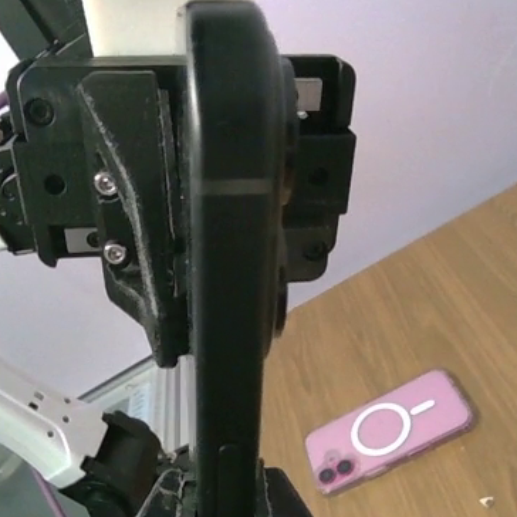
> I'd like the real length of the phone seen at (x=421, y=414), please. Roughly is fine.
It's about 15 centimetres long.
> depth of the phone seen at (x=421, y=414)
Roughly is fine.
Close to 49 centimetres.
